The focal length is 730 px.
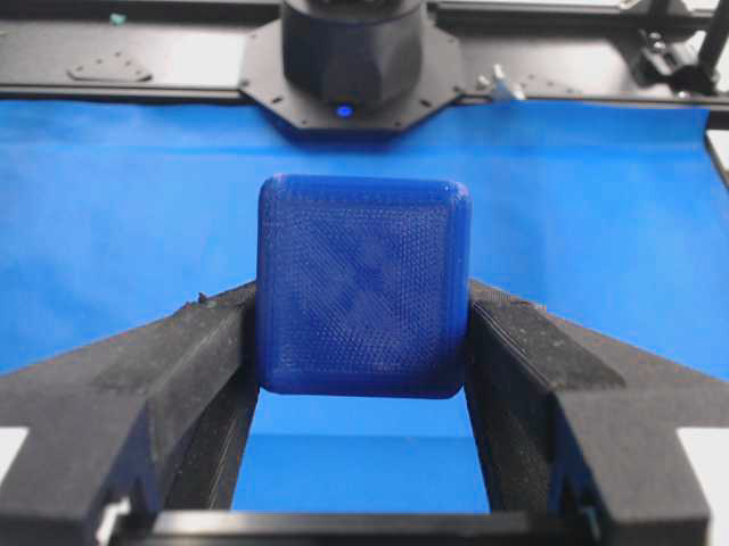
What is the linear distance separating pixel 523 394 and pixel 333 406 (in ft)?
1.04

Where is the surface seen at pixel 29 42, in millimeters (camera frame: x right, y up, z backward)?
(-297, 209, -664)

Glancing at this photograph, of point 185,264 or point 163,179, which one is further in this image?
point 163,179

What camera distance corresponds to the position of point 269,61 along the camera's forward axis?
23.86 inches

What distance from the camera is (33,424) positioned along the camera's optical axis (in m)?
0.09

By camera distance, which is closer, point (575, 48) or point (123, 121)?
point (123, 121)

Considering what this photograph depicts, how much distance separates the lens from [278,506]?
0.37 m

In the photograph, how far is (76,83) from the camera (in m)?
0.60

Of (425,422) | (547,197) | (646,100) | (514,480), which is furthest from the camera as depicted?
(646,100)

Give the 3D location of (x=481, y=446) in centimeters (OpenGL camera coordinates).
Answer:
(2.4, -3.3, -13.4)

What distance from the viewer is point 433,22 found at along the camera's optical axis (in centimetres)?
68.9

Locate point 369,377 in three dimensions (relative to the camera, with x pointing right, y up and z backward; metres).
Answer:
(0.003, -0.018, -0.123)

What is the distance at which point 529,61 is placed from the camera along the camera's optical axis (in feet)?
2.17

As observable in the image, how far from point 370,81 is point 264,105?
86mm

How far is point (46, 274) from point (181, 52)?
276 millimetres

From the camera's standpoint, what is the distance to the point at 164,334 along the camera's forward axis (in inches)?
4.66

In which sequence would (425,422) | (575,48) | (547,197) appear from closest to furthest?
(425,422)
(547,197)
(575,48)

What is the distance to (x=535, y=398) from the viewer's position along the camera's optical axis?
9.7cm

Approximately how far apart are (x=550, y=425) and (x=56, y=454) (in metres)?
0.06

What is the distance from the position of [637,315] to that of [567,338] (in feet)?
1.26

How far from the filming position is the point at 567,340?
11.2 cm

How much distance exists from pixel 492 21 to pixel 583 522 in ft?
2.23

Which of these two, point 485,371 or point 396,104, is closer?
point 485,371
